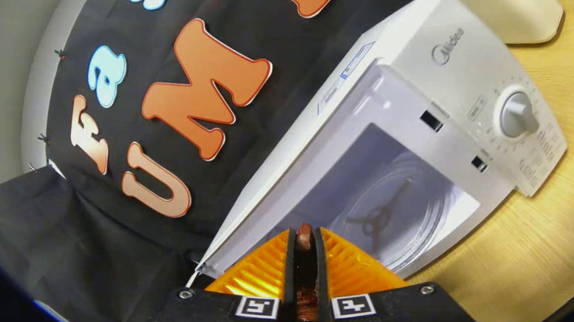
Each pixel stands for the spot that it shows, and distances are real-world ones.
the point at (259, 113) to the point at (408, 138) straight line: 21 inches
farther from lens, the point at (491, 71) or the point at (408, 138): the point at (408, 138)
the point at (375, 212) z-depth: 15 inches
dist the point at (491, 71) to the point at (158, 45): 31 inches
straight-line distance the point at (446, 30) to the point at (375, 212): 14 inches
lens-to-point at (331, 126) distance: 7 inches
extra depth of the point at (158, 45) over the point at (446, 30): 19 inches
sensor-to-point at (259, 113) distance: 26 inches
